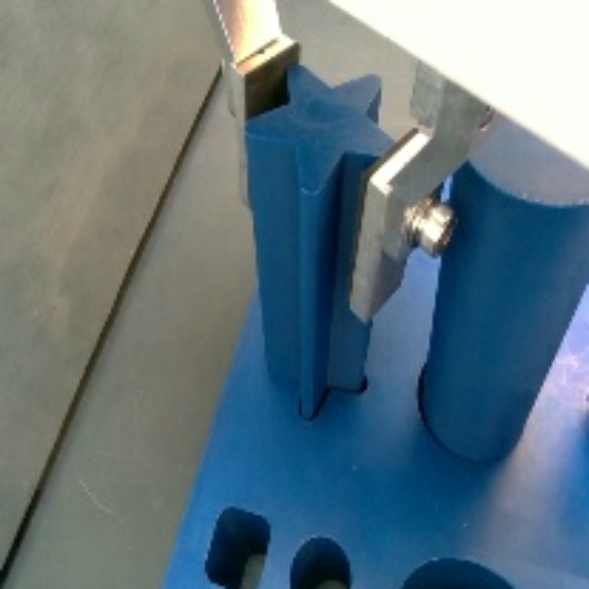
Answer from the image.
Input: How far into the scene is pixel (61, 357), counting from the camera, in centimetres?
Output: I'd estimate 27.1 cm.
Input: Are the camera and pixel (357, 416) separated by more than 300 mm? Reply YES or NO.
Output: NO
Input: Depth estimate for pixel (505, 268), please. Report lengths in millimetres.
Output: Close to 111 mm.
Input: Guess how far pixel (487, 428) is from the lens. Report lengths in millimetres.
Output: It's about 156 mm away.
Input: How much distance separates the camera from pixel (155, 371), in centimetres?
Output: Somewhere near 27.8 cm.
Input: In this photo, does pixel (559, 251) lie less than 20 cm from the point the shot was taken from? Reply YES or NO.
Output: YES
